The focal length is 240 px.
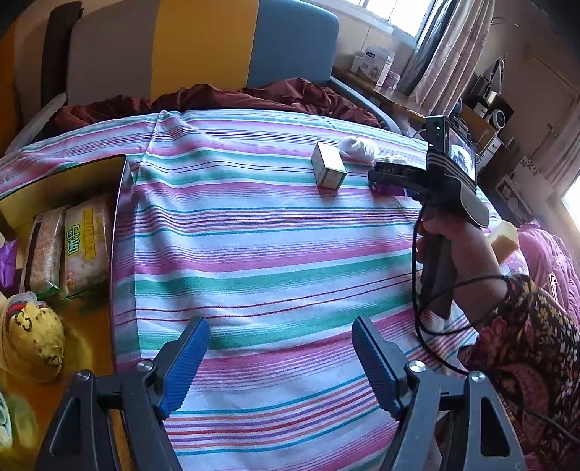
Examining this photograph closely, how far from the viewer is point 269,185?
0.268 meters

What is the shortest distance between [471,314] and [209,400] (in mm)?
238

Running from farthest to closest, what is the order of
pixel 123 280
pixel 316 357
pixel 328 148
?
1. pixel 328 148
2. pixel 316 357
3. pixel 123 280

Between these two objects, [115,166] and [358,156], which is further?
[358,156]

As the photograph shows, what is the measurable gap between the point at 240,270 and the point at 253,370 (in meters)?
0.080

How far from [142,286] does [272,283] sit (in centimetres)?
10.7

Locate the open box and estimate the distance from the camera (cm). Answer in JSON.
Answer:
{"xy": [122, 201], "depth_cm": 14.6}

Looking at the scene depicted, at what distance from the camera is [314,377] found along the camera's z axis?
0.477 ft

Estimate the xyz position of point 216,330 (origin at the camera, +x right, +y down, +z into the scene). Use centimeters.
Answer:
(-5.1, 6.7, 15.0)

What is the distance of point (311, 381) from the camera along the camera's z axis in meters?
0.144

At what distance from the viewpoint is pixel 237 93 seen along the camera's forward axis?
1.362ft

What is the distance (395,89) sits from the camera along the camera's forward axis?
1.211 meters

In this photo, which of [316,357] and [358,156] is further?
[358,156]

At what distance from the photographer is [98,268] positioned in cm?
13.2

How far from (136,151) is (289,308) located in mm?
277

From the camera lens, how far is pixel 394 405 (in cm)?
5.8

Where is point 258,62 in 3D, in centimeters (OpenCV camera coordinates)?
(-11.3, -67.9, 72.6)

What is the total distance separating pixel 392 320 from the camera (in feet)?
0.646
